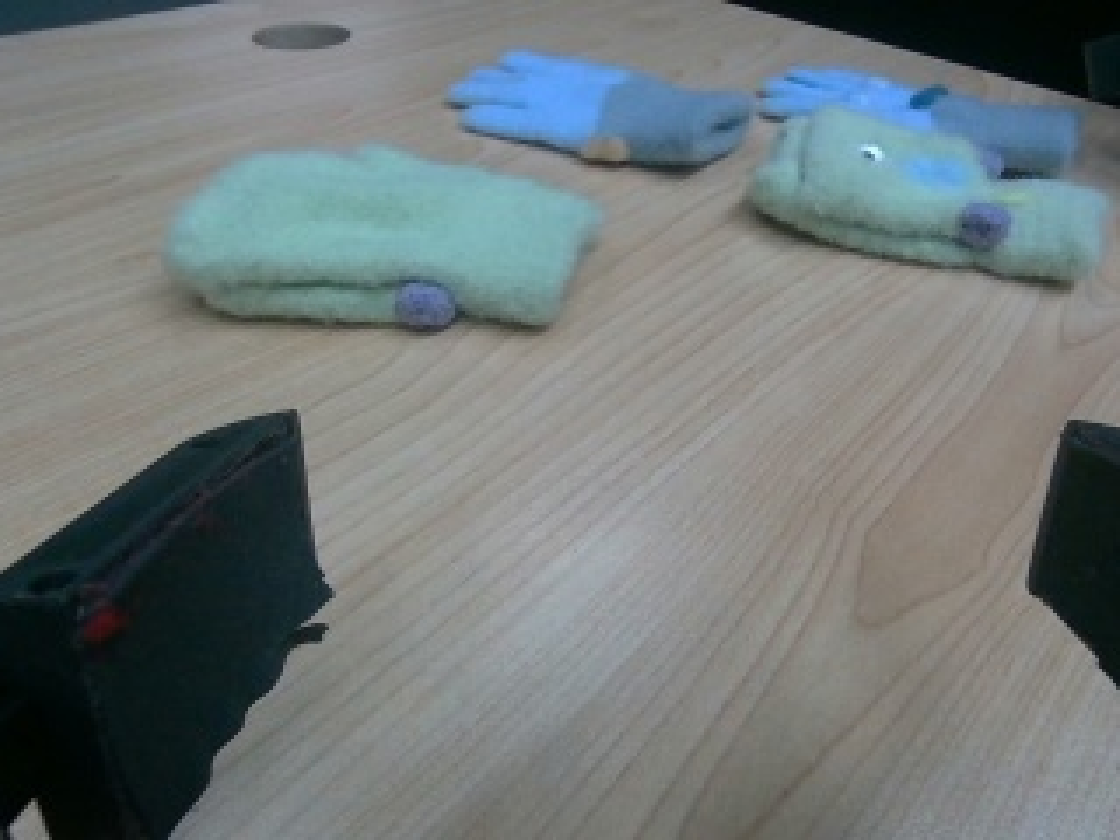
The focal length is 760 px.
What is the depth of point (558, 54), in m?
0.398
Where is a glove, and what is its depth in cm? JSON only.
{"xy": [603, 113], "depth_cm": 30.4}
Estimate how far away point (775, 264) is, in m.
0.247
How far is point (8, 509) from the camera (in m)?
0.155
